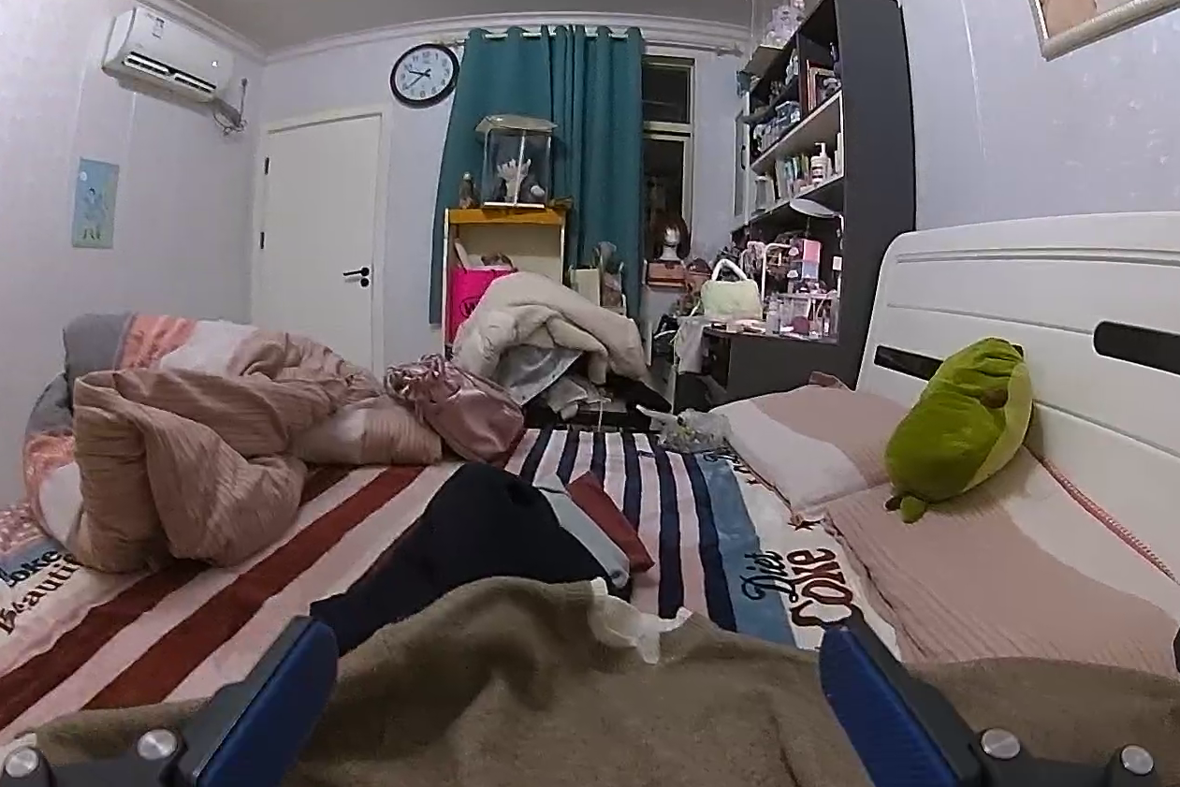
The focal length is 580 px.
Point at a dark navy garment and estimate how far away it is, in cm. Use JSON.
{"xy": [489, 534], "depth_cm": 53.0}
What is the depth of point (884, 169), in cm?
139.3
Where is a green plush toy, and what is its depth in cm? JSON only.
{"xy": [967, 422], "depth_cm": 70.8}
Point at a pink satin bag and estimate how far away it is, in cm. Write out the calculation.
Pixel: (461, 403)
Edge pixels: (416, 363), (510, 451)
Apparent size = √((510 − 416)² + (451 − 363)²) = 129 px
True size ≈ 27.7 cm
Depth = focal length × true size ÷ apparent size = 580 × 27.7 ÷ 129 = 124.5 cm
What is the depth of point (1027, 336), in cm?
81.3
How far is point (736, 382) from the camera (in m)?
1.61
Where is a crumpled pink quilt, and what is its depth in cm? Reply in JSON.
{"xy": [190, 459], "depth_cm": 59.5}
